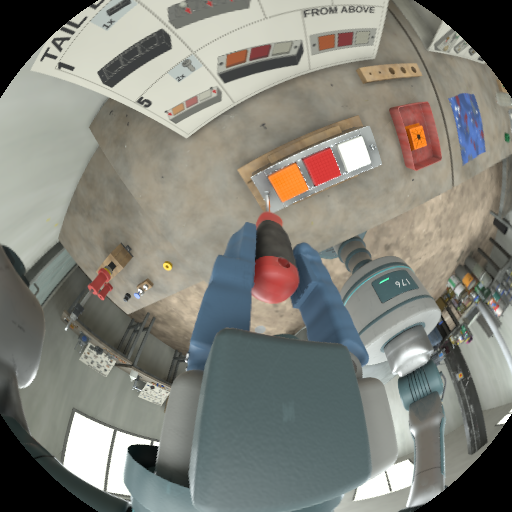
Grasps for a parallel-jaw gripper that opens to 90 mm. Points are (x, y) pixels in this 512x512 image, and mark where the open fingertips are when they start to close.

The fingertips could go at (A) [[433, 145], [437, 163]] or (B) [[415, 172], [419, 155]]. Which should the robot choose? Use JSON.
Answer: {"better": "B", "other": "finger_hits_object"}

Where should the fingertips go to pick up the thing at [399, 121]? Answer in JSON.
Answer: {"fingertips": [[420, 152], [425, 170]]}

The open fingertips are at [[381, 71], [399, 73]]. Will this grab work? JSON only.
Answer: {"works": false, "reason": "too_narrow"}

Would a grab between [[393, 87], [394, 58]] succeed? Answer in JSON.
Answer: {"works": true}

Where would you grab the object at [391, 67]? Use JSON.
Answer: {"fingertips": [[385, 61], [396, 83]]}

